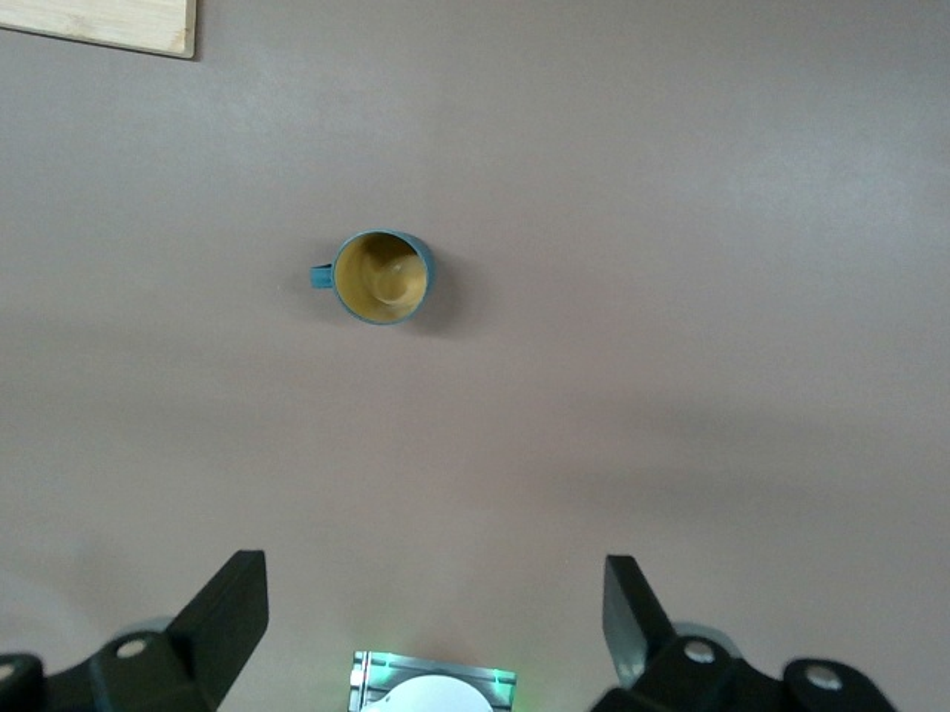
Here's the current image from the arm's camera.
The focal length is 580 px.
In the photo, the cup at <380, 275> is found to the left of the gripper.
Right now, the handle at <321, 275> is 38.8 centimetres from the gripper tips.
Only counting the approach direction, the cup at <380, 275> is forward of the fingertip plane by 42.7 centimetres.
